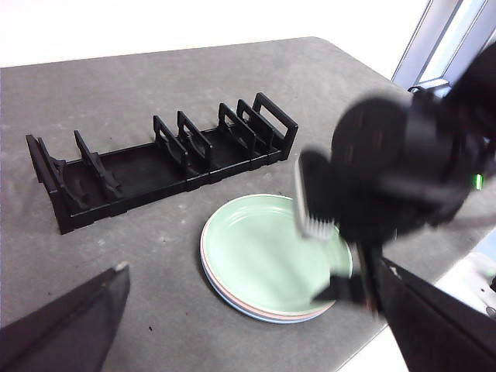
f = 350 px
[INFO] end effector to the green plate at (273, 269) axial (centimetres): 31.3
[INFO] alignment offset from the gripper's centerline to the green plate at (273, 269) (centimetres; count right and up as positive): [2.6, -20.8]
